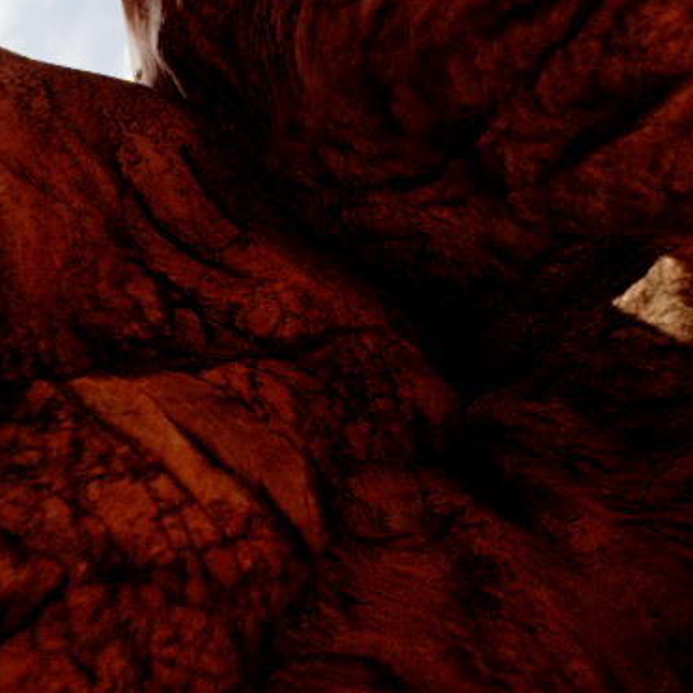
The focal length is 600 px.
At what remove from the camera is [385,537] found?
6359 millimetres

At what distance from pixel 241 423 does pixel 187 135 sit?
659 cm

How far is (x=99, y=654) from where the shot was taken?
438 cm

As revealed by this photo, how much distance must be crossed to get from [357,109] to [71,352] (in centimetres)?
587

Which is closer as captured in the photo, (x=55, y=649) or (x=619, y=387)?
(x=55, y=649)

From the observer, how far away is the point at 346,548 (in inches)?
244

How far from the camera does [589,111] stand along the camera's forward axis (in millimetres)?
7612

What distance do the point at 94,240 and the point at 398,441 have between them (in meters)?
4.94

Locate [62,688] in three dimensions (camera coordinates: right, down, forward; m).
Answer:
(-1.93, 2.30, 4.14)

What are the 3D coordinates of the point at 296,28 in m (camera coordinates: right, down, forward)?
(-0.84, -5.22, 9.45)

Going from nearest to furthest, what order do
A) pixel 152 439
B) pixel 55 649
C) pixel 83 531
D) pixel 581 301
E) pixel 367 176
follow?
pixel 55 649 < pixel 83 531 < pixel 152 439 < pixel 581 301 < pixel 367 176

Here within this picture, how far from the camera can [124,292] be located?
24.2 feet

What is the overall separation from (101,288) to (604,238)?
675 centimetres

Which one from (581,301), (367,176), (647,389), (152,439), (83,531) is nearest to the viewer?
(83,531)

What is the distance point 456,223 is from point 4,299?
6.75 meters

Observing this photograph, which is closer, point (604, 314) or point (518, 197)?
point (604, 314)

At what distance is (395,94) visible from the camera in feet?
29.1

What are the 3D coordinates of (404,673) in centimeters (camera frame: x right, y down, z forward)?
(41, 235, 451)

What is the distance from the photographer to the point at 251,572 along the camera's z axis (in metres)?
5.46

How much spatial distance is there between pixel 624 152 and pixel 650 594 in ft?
17.7

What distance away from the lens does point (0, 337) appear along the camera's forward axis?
614 cm

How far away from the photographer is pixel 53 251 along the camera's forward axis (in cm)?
729

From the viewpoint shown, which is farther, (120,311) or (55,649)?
(120,311)
